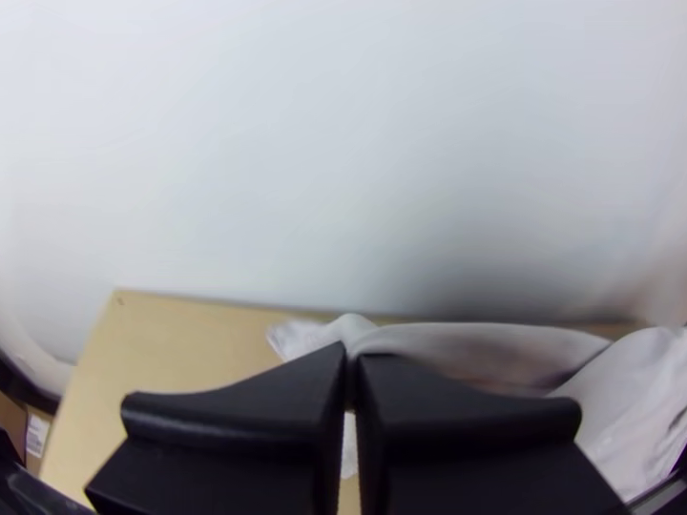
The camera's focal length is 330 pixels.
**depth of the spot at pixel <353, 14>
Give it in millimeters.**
That's 252 mm.

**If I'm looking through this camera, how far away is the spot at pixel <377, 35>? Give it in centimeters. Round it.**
Estimated at 27 cm.

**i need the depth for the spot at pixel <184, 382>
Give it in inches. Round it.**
Estimated at 14 in.

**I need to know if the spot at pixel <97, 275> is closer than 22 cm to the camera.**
No

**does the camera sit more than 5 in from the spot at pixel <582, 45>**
Yes

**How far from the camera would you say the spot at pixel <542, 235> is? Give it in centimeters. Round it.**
The camera is 44 cm from the spot at pixel <542, 235>.

